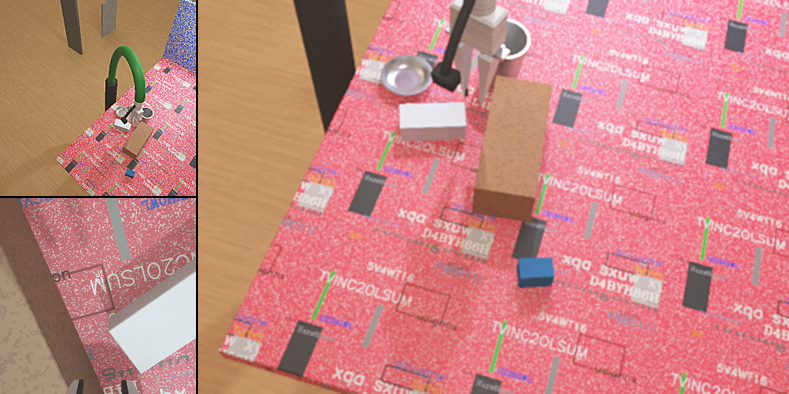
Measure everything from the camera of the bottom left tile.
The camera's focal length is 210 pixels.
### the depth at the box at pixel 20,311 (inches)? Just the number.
4.9

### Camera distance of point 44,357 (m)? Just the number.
0.129

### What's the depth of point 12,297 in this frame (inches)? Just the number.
4.9

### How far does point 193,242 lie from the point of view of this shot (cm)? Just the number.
18.4

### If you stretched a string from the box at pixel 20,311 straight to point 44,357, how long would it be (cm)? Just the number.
3.1

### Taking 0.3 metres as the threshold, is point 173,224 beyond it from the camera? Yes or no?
no

